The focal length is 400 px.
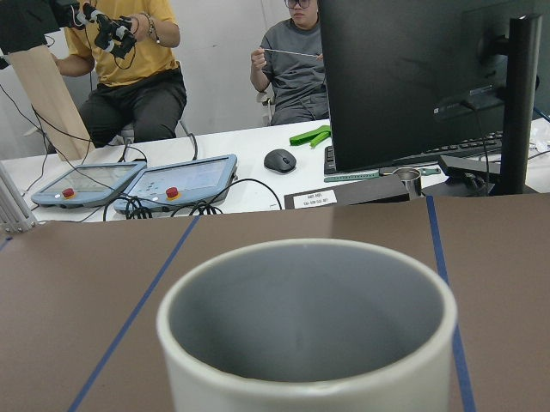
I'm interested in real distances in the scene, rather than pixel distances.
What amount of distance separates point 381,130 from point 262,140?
0.651m

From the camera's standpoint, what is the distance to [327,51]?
1.900 feet

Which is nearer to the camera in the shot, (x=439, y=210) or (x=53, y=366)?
(x=53, y=366)

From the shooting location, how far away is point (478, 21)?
0.591 metres

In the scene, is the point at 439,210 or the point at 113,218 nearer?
the point at 439,210

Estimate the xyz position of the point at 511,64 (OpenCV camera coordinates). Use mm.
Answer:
(342, -203, 574)

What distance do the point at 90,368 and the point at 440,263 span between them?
44.6cm

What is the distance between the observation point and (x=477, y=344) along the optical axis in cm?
39.6

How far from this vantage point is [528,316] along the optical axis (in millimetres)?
412

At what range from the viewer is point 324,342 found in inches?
5.82

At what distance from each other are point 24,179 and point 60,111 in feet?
0.916

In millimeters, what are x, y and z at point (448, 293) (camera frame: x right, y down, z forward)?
(49, 25, 114)

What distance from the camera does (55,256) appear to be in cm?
71.5

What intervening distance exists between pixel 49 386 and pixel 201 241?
0.285 meters

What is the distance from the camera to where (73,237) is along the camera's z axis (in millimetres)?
761

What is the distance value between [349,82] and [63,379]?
1.816 ft

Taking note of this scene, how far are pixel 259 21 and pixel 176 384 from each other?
2.557 metres

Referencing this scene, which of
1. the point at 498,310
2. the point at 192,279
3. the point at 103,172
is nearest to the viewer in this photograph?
the point at 192,279

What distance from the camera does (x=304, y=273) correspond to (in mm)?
144

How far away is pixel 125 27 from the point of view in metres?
1.382

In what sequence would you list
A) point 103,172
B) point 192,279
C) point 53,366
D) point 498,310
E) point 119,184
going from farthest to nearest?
point 103,172 > point 119,184 > point 53,366 > point 498,310 > point 192,279

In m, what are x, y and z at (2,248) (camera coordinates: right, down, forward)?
(-0.542, 0.087, 0.784)

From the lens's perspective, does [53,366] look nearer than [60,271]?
Yes
